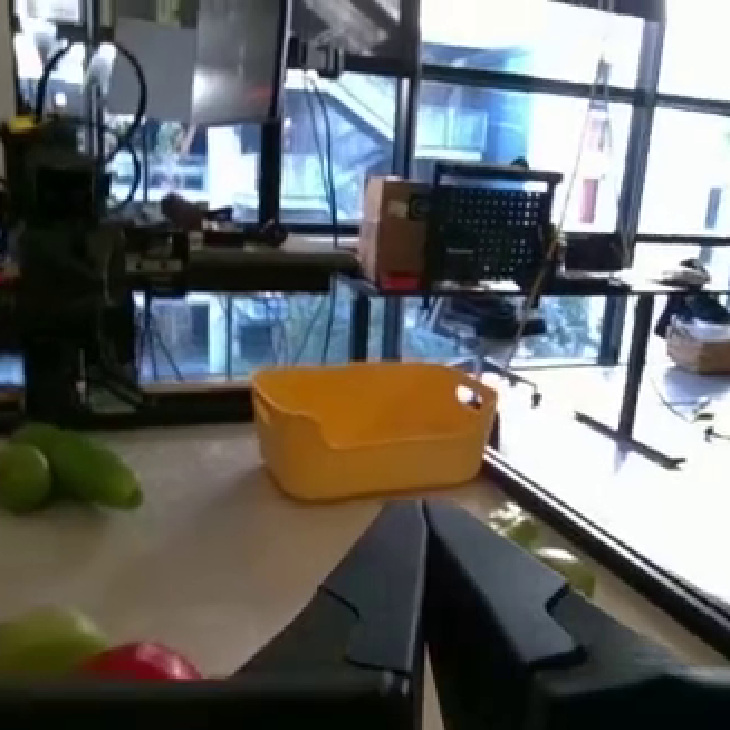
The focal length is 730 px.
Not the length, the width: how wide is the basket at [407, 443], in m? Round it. 0.20 m
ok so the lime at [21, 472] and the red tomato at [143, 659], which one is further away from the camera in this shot I think the lime.
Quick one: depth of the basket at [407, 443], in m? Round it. Somewhere near 0.59 m.
